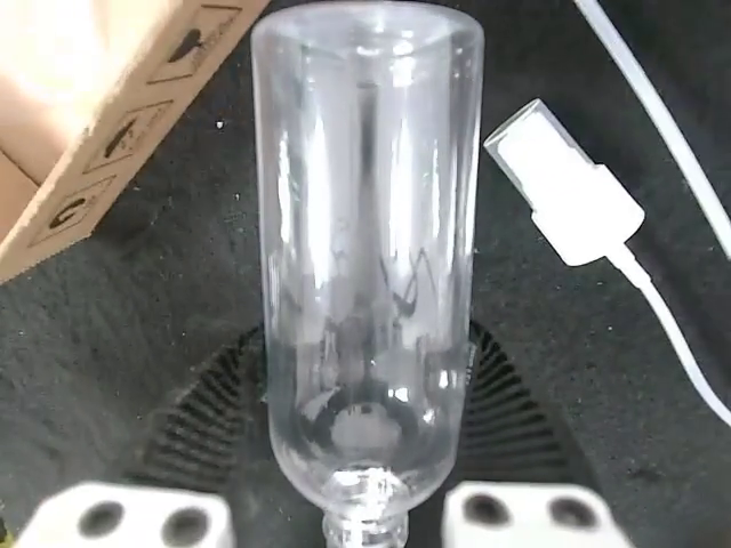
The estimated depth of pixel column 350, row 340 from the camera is 11 cm.
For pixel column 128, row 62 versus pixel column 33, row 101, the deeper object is pixel column 33, row 101.
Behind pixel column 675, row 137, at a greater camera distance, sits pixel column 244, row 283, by 6 cm.
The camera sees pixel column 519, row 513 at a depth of 7 cm.
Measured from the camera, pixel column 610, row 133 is 14 cm away.
